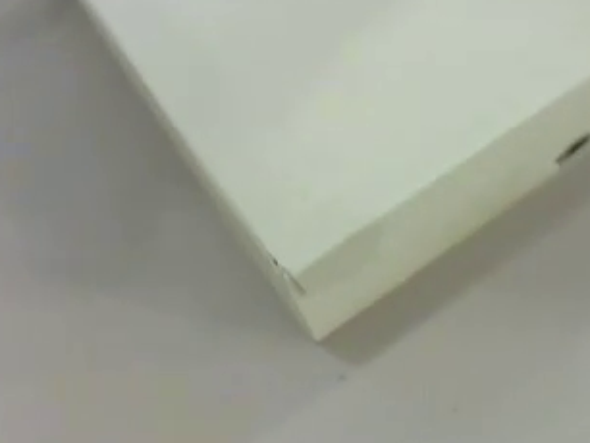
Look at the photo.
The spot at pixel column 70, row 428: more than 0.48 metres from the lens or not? no
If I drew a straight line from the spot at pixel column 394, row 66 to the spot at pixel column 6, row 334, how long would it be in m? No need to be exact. Measured point to point, the spot at pixel column 394, row 66 and the spot at pixel column 6, row 334 are 0.27 metres apart.
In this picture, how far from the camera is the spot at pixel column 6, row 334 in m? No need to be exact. The spot at pixel column 6, row 334 has a depth from the camera of 0.39 metres.
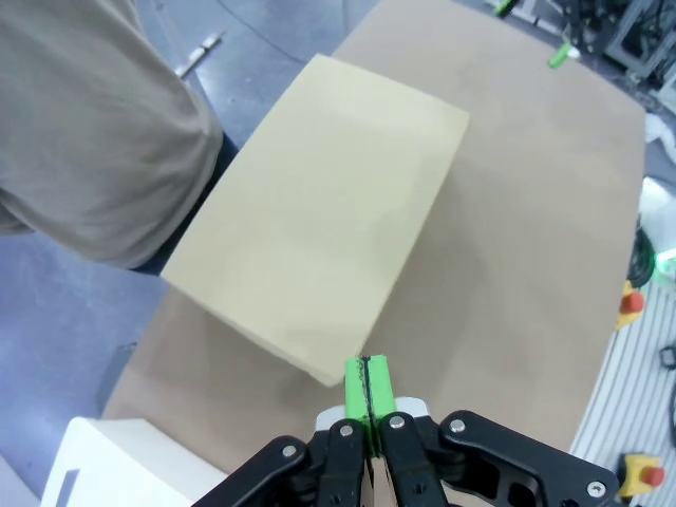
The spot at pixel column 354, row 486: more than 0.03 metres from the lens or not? yes
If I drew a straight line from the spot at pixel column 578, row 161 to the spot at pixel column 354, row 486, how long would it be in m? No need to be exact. Measured point to point, the spot at pixel column 578, row 161 and the spot at pixel column 354, row 486 are 0.65 metres apart.
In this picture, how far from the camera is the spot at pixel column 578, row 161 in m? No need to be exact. The spot at pixel column 578, row 161 has a depth from the camera of 0.54 metres.
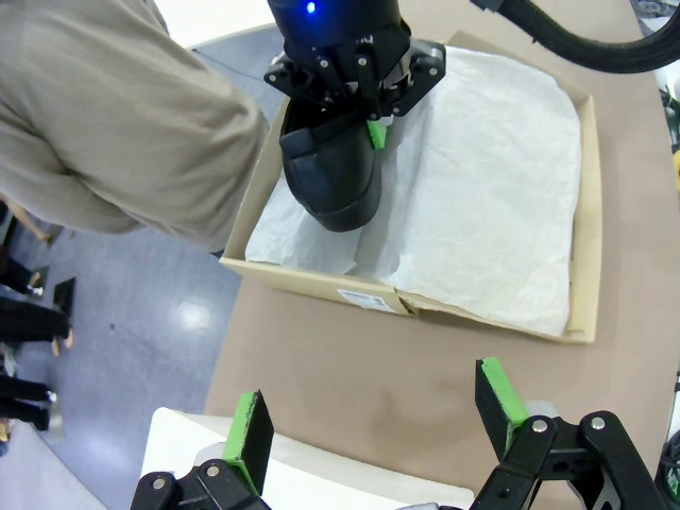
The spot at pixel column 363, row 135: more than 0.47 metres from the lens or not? no
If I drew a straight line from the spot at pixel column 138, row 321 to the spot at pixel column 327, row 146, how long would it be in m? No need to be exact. Measured point to point, the spot at pixel column 138, row 321 and the spot at pixel column 327, row 146 are 2.07 metres apart.
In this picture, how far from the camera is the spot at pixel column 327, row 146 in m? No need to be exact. The spot at pixel column 327, row 146 has a depth from the camera of 0.27 metres.
